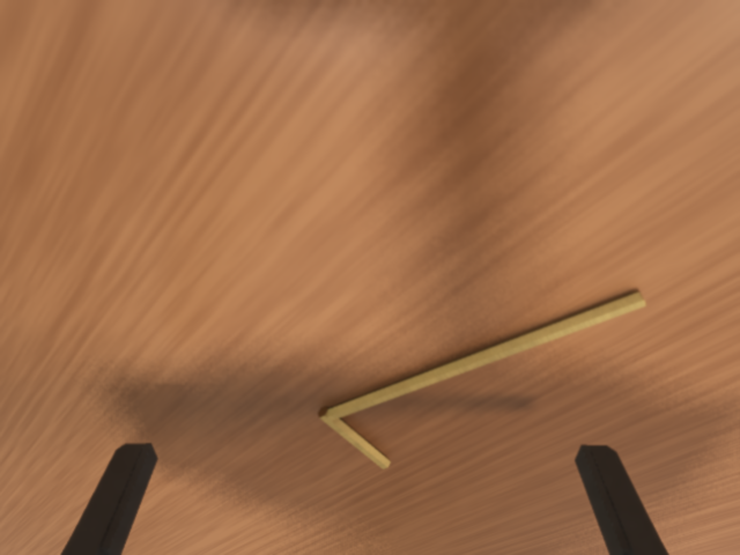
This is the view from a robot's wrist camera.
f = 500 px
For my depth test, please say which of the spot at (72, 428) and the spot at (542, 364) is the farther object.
spot at (72, 428)

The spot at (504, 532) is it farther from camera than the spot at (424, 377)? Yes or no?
yes

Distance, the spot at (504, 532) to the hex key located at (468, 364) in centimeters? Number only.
8.5

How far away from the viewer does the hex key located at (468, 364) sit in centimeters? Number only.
9.9

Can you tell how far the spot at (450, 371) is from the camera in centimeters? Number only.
10.1

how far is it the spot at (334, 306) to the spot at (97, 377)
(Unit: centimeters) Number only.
6.1

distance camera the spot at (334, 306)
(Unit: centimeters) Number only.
9.5

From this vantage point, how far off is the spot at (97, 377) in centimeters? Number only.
11.3

